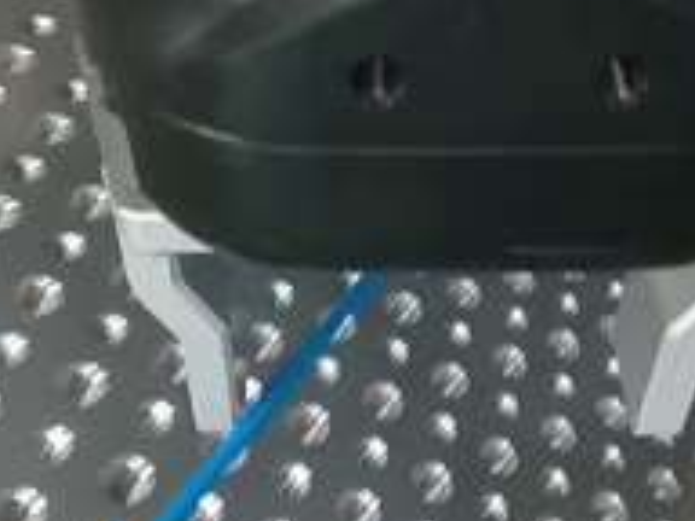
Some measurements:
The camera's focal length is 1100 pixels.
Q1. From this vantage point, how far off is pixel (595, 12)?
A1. 7.3cm

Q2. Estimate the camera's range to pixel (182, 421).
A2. 19.9cm

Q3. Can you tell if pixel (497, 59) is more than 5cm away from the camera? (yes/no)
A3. yes

